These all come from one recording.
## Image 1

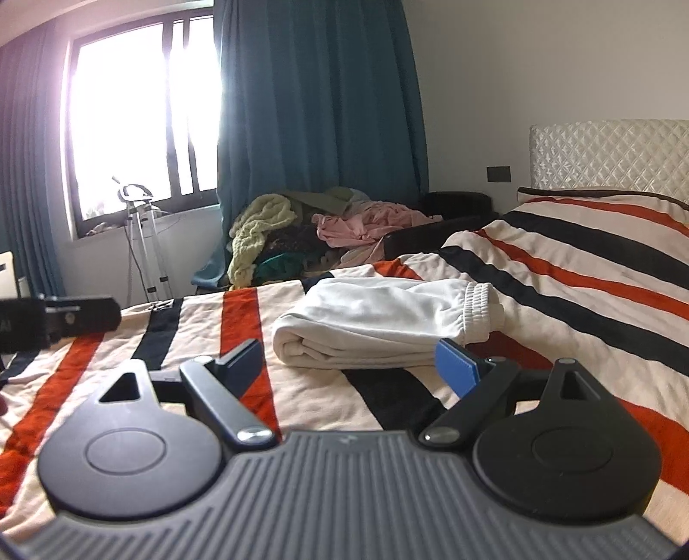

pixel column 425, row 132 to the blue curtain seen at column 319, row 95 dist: 0.82 m
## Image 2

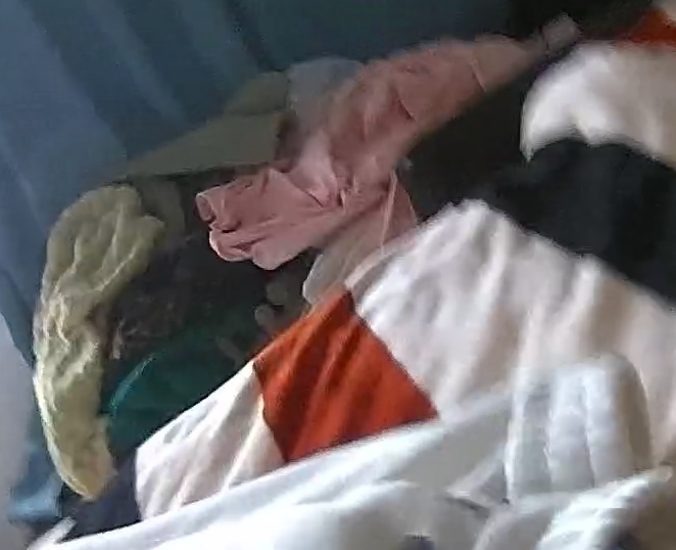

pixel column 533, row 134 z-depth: 0.57 m
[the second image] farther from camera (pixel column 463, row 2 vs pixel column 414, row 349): pixel column 463, row 2
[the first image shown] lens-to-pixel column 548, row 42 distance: 1.01 m
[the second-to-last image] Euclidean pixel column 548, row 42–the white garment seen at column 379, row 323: 1.54 m
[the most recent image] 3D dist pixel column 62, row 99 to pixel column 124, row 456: 0.78 m
